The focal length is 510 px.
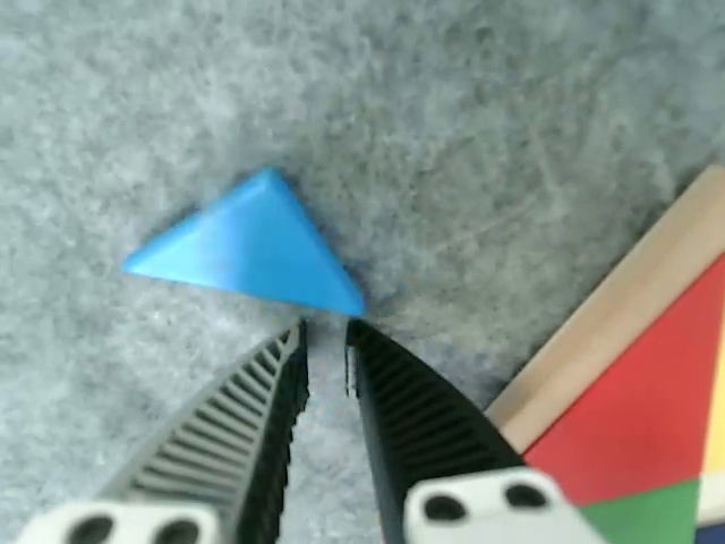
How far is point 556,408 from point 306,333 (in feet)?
0.200

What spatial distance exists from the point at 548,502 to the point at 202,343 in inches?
3.09

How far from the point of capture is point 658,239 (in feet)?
0.353

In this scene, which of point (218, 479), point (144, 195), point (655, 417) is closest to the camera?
point (218, 479)

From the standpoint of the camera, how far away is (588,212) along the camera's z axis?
0.106 meters

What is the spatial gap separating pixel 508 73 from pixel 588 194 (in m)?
0.030

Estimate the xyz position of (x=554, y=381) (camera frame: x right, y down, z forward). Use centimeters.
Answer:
(4.4, 2.5, 11.8)

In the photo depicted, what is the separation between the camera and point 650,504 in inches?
5.39

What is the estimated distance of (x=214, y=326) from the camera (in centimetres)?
11.5

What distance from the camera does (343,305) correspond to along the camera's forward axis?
0.353ft

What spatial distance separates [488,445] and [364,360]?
0.032m

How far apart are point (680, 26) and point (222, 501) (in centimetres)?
11.0

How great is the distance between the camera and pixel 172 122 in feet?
0.307

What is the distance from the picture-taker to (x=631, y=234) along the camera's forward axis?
109 millimetres

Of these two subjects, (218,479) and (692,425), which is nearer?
(218,479)

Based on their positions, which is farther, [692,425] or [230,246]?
[692,425]

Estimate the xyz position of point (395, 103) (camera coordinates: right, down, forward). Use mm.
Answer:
(6, -31, 94)

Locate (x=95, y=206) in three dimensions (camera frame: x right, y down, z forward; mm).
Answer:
(-52, -13, 100)

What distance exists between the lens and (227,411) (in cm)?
9.3

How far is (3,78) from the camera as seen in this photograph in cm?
8.8

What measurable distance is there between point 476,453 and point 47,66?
0.098 m

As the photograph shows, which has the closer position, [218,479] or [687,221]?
[218,479]

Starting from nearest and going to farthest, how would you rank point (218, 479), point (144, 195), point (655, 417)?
point (218, 479) → point (144, 195) → point (655, 417)
